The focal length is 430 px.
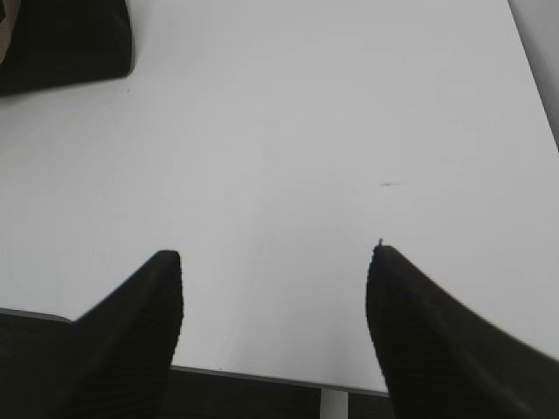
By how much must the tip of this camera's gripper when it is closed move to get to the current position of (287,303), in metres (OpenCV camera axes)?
(0.006, 0.058, 0.204)

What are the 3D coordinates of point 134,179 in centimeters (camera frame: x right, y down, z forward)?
(-12.9, -1.3, 38.0)

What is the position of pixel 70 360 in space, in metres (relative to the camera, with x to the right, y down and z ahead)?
(-0.034, 0.027, 0.069)

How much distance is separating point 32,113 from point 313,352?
1.120 ft

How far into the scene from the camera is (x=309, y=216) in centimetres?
36.7

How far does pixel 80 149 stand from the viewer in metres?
0.395

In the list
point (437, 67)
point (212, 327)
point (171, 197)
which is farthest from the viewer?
point (437, 67)

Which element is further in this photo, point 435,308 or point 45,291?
point 45,291

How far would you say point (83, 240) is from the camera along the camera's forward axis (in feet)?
1.135

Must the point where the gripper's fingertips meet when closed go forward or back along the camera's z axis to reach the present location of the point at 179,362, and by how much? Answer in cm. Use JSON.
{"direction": "forward", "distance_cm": 17.9}

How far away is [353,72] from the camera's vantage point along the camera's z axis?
47.0cm

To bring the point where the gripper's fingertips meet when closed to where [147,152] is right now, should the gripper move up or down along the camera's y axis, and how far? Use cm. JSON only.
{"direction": "up", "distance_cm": 6.4}

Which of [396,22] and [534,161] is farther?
[396,22]

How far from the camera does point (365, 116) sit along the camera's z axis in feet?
1.427

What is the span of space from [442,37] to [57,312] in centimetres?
48.5

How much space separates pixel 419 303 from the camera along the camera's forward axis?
8.8 cm

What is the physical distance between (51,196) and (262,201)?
7.02 inches

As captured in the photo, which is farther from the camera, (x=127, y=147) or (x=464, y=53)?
(x=464, y=53)

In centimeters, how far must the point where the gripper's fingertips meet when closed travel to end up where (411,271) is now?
3.8

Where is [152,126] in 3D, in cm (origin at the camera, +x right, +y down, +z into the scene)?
(-12.4, -6.5, 41.4)

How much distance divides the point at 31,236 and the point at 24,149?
93 mm

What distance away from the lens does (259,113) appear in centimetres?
43.0

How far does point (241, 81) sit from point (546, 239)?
322mm

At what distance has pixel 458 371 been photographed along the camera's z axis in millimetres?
68

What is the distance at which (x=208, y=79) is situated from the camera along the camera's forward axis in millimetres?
453

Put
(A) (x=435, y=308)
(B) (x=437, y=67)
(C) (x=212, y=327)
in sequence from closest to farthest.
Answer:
1. (A) (x=435, y=308)
2. (C) (x=212, y=327)
3. (B) (x=437, y=67)

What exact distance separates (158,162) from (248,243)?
116mm
